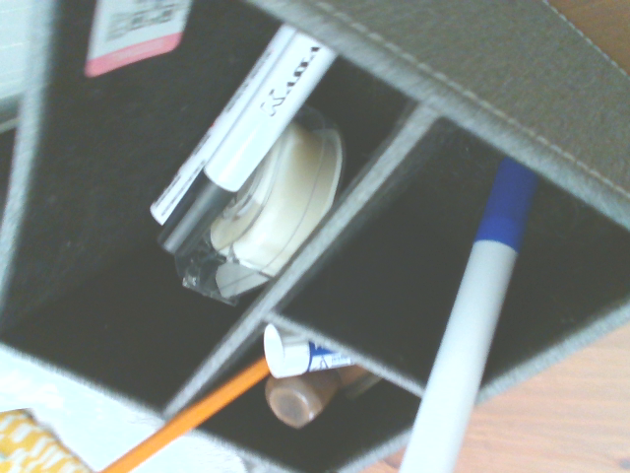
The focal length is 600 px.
Query: Need depth of the orange pencil @ (187, 419) from the camera.
Result: 0.229 meters
Query: The spot at (135, 303) closer than 0.13 meters to the lens?
Result: no
Query: How do the spot at (580, 445) and the spot at (317, 383) compare, which is closer to the camera?
Result: the spot at (317, 383)
Query: What's the distance to the spot at (613, 34) from the camera position?
Result: 0.196 meters
Query: Estimate the true distance between the spot at (211, 269) and the orange pencil @ (187, 419).
Result: 0.058 meters
Query: How far away from the viewer does the spot at (211, 269) sit?
Result: 0.239 meters
